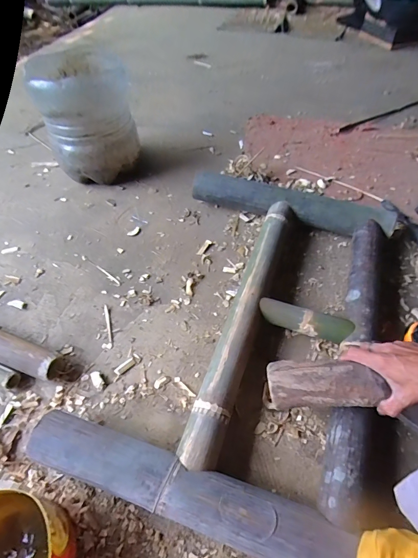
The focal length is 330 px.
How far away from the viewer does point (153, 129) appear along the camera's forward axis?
1108 mm

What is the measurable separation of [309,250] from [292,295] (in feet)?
0.43

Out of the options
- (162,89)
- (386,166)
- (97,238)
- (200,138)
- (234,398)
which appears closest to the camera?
(234,398)

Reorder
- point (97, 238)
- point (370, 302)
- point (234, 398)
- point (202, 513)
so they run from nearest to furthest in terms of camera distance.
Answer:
1. point (202, 513)
2. point (234, 398)
3. point (370, 302)
4. point (97, 238)

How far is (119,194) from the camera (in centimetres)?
86.9

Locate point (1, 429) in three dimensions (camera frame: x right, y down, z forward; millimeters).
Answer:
(-324, 235, 511)

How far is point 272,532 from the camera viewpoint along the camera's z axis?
0.38 metres

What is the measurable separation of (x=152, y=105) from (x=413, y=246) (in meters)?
0.97

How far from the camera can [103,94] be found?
82.6 centimetres

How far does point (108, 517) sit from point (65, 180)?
796mm

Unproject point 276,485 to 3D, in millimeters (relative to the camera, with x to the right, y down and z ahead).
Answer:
(97, 295, 467)

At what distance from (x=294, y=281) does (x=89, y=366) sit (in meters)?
0.43

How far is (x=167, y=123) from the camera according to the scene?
114.5 centimetres

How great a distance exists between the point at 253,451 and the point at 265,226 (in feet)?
1.44

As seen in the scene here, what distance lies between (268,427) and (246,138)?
2.823 feet

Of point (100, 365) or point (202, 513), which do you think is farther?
point (100, 365)

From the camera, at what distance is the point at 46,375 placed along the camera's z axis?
53.3cm

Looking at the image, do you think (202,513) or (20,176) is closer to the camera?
(202,513)

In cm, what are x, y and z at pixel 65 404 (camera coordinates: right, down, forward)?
(-23.7, 20.8, 54.0)

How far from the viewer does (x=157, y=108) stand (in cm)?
116.9

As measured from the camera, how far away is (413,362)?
15.54 inches

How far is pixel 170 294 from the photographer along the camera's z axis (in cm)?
67.1
